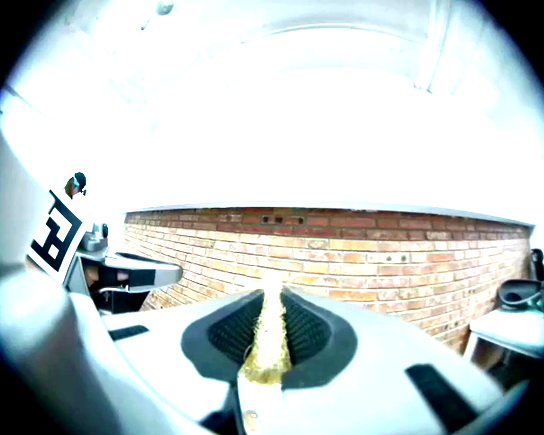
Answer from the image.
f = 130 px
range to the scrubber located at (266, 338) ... 79 millimetres.
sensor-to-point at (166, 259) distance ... 869 millimetres.
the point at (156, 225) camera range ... 1036 millimetres.
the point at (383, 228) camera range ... 547 millimetres.
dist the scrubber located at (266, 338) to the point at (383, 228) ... 729 millimetres.
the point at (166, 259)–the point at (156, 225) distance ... 409 millimetres.
